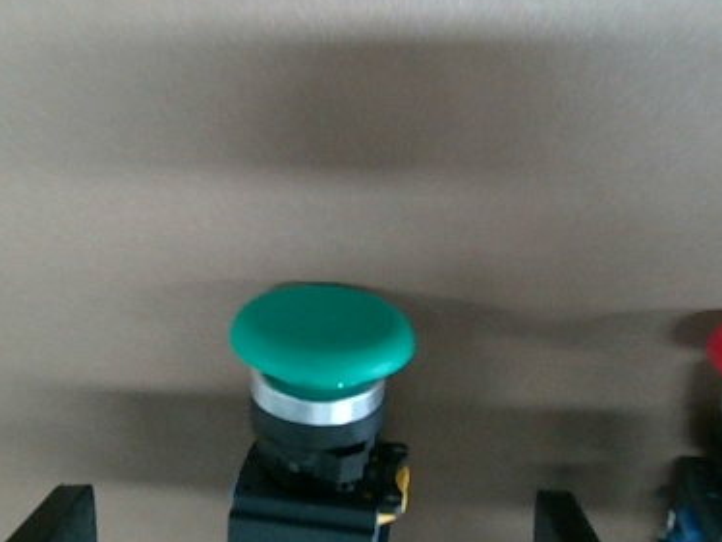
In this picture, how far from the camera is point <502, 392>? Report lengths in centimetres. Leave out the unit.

18.1

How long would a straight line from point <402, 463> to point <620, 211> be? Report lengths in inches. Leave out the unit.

3.1

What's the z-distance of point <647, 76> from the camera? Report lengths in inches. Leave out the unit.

6.1

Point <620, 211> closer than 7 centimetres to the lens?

No

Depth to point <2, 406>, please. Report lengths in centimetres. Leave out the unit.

19.8

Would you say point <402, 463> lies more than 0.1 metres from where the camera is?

Yes

